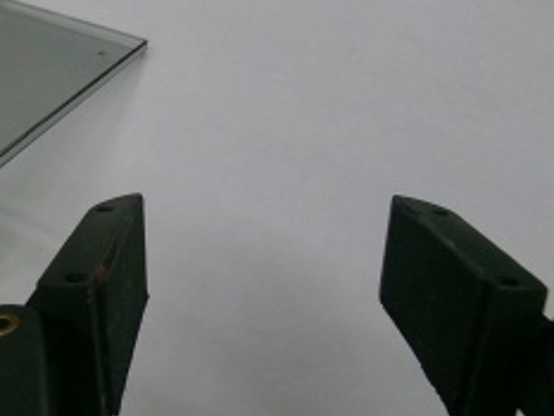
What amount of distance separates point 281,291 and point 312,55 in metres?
0.122

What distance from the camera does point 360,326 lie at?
0.577 ft

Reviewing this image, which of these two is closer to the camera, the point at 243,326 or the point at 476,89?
the point at 243,326

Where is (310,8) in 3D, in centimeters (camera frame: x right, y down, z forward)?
(1.6, -10.2, 26.8)

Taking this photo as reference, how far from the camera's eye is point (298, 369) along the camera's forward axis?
165 mm

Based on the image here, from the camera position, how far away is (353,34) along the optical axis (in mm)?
260

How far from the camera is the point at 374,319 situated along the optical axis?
0.584 ft

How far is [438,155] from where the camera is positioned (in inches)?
8.78

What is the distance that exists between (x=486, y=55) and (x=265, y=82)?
0.367 ft

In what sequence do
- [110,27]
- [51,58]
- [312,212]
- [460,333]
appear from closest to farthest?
1. [460,333]
2. [312,212]
3. [51,58]
4. [110,27]

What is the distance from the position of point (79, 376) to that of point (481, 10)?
284mm

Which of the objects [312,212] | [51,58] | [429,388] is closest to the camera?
[429,388]

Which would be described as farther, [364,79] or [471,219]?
[364,79]

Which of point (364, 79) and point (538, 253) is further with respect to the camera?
point (364, 79)

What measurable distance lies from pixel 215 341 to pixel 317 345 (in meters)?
0.033

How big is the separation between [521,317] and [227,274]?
0.379 feet

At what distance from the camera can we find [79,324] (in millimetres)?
68

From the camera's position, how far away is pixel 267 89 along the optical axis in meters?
0.231

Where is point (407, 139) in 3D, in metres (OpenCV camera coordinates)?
(0.054, -0.029, 0.226)

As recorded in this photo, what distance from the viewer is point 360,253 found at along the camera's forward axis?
0.628 ft

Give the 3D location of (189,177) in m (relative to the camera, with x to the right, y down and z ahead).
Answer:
(-0.034, -0.012, 0.199)

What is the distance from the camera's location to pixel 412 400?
16.5cm

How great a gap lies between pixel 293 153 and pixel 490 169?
8.2cm
